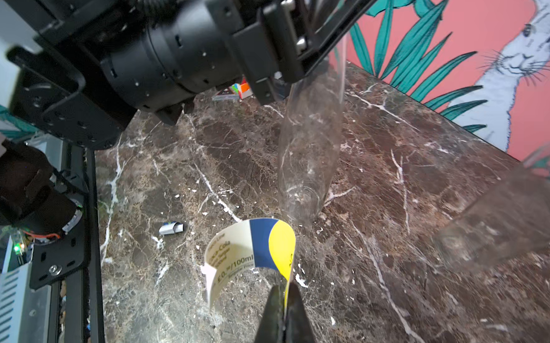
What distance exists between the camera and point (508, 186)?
19.2 centimetres

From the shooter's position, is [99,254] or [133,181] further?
[133,181]

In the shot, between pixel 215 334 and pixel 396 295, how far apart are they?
237 mm

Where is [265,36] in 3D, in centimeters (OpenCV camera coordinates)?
(-0.5, -6.4, 10.8)

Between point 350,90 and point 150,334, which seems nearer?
point 150,334

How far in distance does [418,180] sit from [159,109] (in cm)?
40.8

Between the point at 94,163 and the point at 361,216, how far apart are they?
0.541 metres

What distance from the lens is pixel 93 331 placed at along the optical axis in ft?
0.901

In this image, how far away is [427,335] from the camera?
0.793 ft

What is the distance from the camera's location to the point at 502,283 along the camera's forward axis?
26.6 cm

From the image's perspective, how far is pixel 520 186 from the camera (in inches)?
7.09

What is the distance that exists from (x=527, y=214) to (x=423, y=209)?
0.165 m

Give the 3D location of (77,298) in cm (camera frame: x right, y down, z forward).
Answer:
(-27.5, 16.6, 29.8)

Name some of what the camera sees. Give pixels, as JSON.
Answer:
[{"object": "bottle", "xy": [308, 150]}, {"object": "label", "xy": [254, 250]}]

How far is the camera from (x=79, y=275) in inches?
12.47

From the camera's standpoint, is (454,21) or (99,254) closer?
(99,254)

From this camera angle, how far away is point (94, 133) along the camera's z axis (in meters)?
0.161

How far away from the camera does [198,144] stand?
1.533ft
